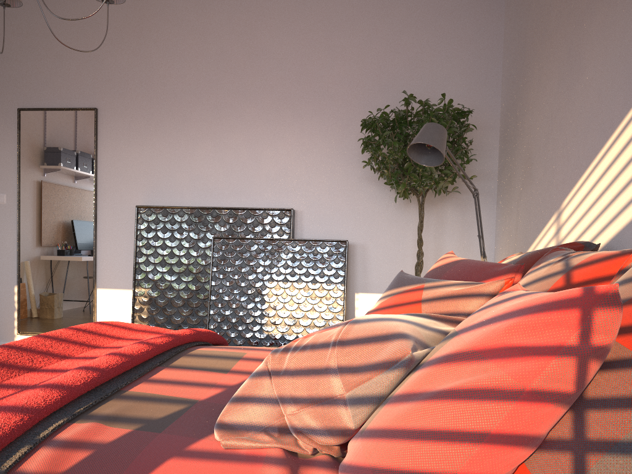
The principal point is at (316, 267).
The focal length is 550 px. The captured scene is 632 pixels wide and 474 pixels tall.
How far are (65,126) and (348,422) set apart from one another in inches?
162

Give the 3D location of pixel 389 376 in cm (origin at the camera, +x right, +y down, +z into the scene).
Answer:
(14, 22, 108)

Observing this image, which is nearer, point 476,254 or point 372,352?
point 372,352

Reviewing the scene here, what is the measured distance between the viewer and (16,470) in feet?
3.77

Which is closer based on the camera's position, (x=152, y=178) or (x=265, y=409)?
(x=265, y=409)

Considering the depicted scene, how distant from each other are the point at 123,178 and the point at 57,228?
69 centimetres

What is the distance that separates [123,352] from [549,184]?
2108 mm

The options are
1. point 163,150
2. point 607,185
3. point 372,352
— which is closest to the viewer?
point 372,352

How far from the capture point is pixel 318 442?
1.23 m

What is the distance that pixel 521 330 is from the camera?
86 centimetres

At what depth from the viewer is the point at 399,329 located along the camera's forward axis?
1159mm

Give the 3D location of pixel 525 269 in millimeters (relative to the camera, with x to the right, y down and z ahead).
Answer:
(768, 9, 2003)

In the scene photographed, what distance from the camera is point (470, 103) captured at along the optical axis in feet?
13.1

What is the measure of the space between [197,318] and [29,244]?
158 cm

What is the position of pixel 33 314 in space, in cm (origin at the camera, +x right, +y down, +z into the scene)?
(-233, 39, 451)

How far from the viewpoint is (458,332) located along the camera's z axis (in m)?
1.06

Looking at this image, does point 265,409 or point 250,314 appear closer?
point 265,409

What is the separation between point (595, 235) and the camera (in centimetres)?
206

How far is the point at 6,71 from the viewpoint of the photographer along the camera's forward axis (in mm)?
4463

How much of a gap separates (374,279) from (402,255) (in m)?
0.27

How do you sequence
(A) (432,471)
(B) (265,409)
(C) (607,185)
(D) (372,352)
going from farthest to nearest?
(C) (607,185)
(B) (265,409)
(D) (372,352)
(A) (432,471)

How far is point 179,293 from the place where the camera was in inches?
166

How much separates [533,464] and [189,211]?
3663 mm
